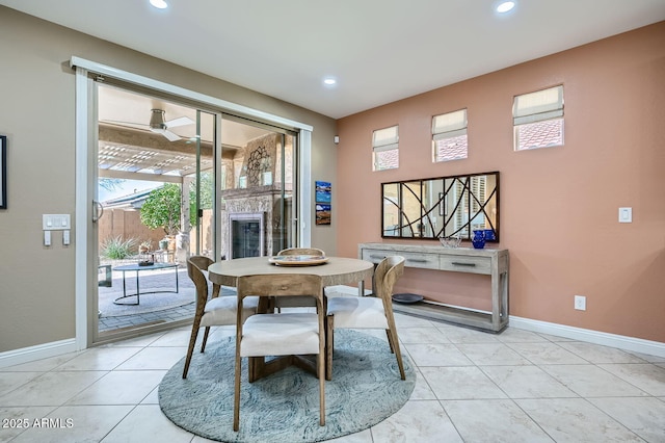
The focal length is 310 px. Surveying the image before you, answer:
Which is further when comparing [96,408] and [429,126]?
[429,126]

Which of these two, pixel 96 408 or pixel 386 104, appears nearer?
pixel 96 408

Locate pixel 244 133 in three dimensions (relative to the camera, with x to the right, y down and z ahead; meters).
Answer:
(-1.12, -1.12, 4.03)

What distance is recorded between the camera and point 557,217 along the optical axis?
9.85 ft

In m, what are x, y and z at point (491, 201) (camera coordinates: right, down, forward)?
(1.72, -0.22, 3.39)

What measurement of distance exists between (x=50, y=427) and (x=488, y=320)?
3381 mm

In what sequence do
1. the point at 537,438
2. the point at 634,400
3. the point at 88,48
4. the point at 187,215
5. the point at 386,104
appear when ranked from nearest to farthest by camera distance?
the point at 537,438, the point at 634,400, the point at 88,48, the point at 187,215, the point at 386,104

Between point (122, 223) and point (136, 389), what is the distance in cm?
182

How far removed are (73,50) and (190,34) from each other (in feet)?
3.14

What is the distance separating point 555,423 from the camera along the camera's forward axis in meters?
1.67

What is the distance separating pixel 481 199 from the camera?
3.46 m

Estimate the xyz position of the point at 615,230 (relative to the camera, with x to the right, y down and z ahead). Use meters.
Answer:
(2.44, 0.08, 2.71)

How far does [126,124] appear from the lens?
3.22 m

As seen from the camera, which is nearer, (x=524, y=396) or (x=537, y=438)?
(x=537, y=438)

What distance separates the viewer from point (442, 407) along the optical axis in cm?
182

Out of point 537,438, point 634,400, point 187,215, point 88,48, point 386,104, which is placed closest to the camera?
point 537,438

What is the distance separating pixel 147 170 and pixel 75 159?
853 mm

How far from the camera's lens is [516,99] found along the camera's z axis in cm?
326

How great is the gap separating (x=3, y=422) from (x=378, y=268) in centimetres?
236

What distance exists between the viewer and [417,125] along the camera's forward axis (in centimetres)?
402

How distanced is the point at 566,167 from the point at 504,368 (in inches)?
76.4

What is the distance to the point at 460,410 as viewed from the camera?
1793 mm

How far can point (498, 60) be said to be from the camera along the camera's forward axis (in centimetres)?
315
